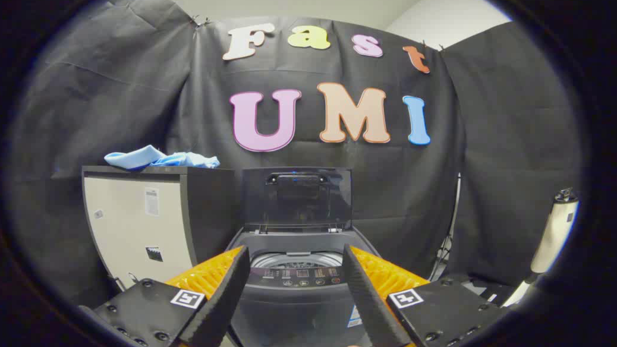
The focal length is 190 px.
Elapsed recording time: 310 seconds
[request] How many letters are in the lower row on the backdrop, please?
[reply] Three letters
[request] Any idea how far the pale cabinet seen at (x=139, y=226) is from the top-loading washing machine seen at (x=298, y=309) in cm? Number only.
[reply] 36
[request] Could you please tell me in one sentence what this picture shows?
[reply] A gripper with two yellow-orange fingers faces a dark top-loading washing machine with its lid open, in front of a black backdrop with colourful letters on it.
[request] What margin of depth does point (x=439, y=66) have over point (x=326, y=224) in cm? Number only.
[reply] 40
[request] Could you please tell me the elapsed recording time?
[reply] 310 seconds
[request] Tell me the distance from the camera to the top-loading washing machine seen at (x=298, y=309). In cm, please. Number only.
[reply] 30
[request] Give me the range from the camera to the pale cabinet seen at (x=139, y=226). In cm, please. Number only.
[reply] 26
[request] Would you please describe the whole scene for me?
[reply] A dark top-loading washing machine stands with its lid raised in front of black fabric, where colourful letters spell "Fast UMI". To its left is a pale-fronted cabinet with light blue cloth on top. The gripper's yellow-orange fingers and two square black-and-white markers appear in the foreground.
